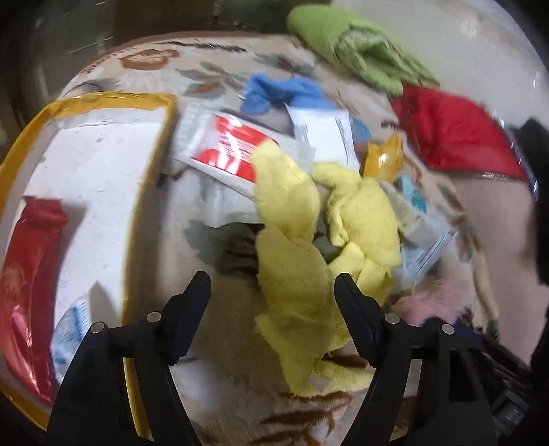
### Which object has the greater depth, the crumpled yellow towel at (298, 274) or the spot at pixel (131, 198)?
spot at pixel (131, 198)

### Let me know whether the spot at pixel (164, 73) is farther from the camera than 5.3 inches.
Yep

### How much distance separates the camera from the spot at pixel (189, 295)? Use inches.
3.4

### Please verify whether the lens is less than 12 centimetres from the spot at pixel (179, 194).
Nope

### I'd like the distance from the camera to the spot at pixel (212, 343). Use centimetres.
11.8

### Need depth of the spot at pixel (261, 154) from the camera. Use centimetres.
15.0

